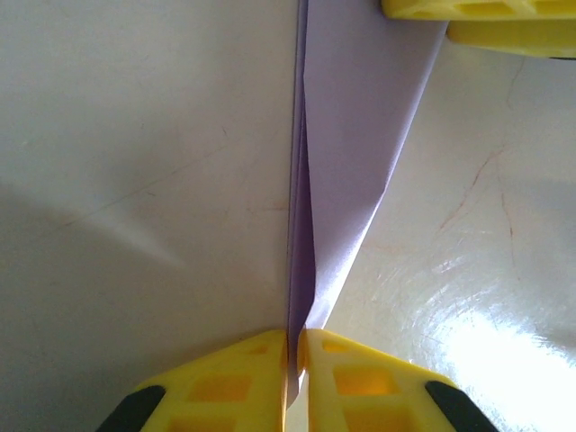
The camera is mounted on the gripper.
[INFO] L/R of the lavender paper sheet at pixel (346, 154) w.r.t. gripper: Right
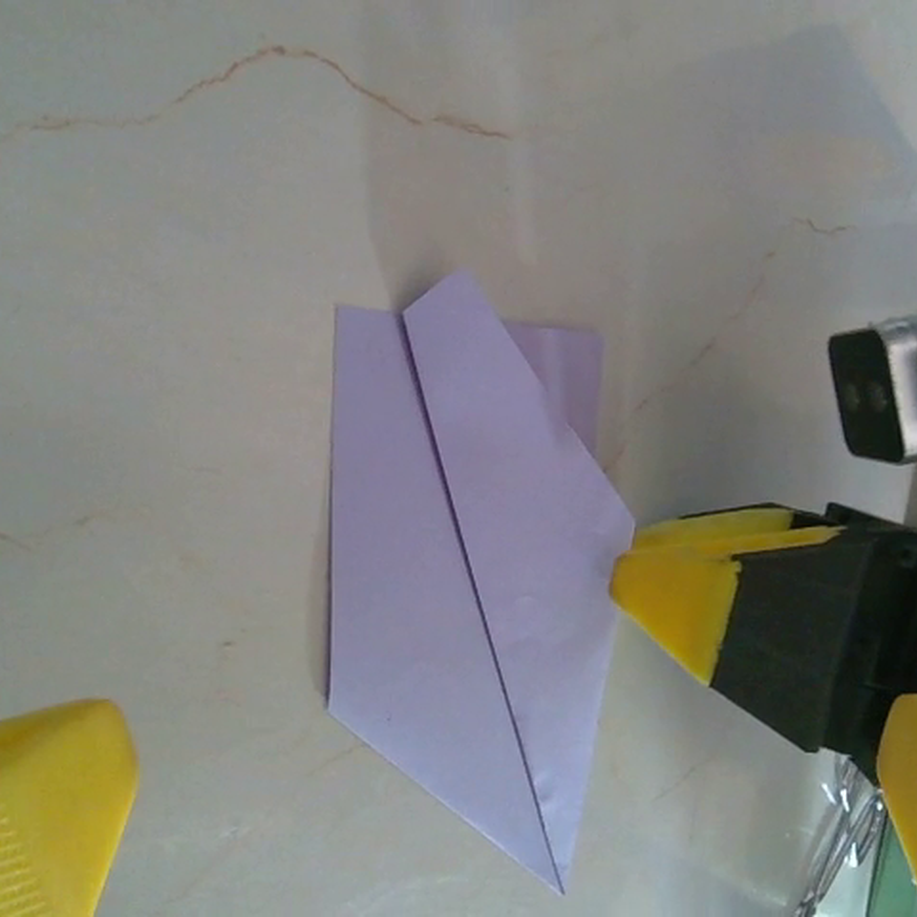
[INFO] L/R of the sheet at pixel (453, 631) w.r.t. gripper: Left
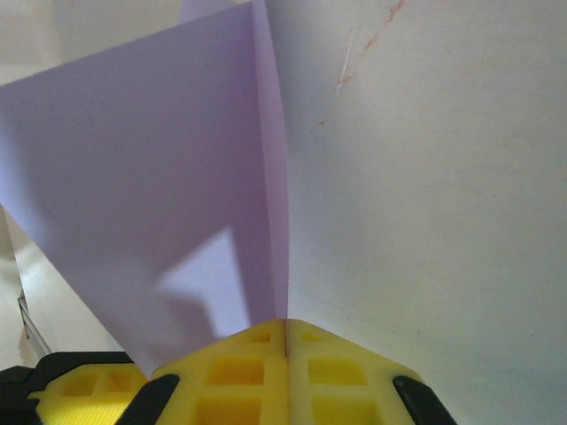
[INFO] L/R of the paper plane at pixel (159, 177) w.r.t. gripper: Left
